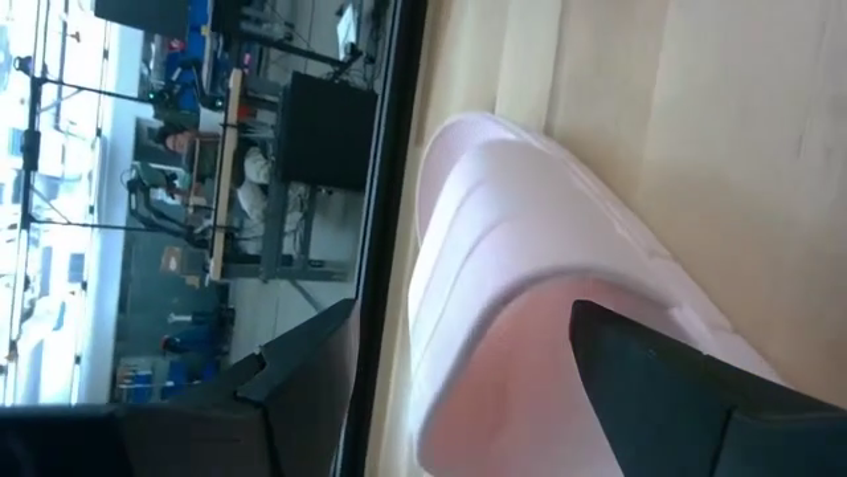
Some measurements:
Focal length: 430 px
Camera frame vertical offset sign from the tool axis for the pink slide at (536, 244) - up
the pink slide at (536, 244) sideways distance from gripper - 0.7 in to the right
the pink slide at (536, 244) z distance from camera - 4.1 in
